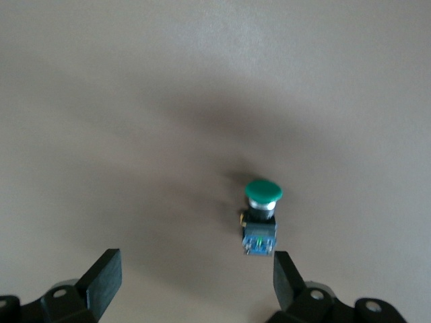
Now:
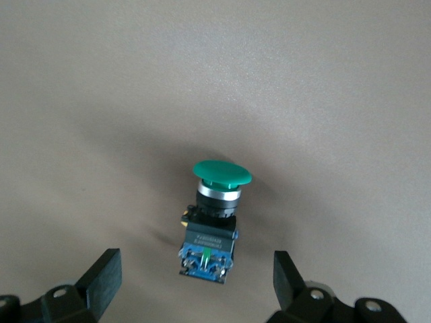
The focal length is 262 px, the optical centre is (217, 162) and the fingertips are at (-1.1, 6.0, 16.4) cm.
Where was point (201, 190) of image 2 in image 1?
[251, 204]
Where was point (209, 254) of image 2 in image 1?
[261, 239]
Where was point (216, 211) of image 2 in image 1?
[263, 216]
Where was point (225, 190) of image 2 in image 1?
[266, 203]
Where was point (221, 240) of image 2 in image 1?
[268, 231]
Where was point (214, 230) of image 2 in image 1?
[262, 226]
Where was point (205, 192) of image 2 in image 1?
[254, 206]
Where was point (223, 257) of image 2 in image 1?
[270, 240]
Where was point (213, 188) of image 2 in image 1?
[259, 204]
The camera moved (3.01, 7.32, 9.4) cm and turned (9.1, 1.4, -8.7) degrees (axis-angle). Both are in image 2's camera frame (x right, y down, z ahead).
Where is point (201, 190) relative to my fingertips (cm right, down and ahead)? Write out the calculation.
Same point in image 1: (251, 204)
Lens distortion: small
With the camera's turn undone = (251, 204) rotated by (-9.1, -1.4, 8.7) degrees = (236, 252)
Disparity in y = 252 - 190 = 62 px
Pixels from centre = 252 - 162 = 90 px
Depth = (focal length * move down - pixels from centre * move ahead) / disparity = (262 * 7.32 - 90 * 9.4) / 62 = (1917.84 - 846) / 62 = 1071.84 / 62 = 17.3 cm
Right of the camera = (x - centre x) * depth / focal length = (201 - 217) * 17.3 / 262 = -1.1 cm
Down from the camera = (y - centre y) * depth / focal length = (190 - 162) * 17.3 / 262 = 1.8 cm
From the fingertips = (right, down, depth) - fingertips = (-1.1, 1.8, 17.3) - (-1.1, 6.0, 16.4) = (0.0, -4.2, 0.9) cm
Would the fingertips close on that exact spot? no
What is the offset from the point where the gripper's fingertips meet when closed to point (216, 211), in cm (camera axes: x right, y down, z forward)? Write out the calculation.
Same point in image 1: (263, 216)
Lens distortion: small
With the camera's turn undone = (263, 216) rotated by (-9.1, -1.4, 8.7) degrees = (246, 267)
Disparity in y = 267 - 211 = 56 px
Pixels from centre = 267 - 162 = 105 px
Depth = (focal length * move down - pixels from centre * move ahead) / disparity = (262 * 7.32 - 105 * 9.4) / 56 = (1917.84 - 987) / 56 = 930.84 / 56 = 16.6 cm
Right of the camera = (x - centre x) * depth / focal length = (216 - 217) * 16.6 / 262 = -0.1 cm
Down from the camera = (y - centre y) * depth / focal length = (211 - 162) * 16.6 / 262 = 3.1 cm
From the fingertips = (right, down, depth) - fingertips = (-0.1, 3.1, 16.6) - (-1.1, 6.0, 16.4) = (1.0, -2.9, 0.2) cm
Would the fingertips close on that exact spot? no
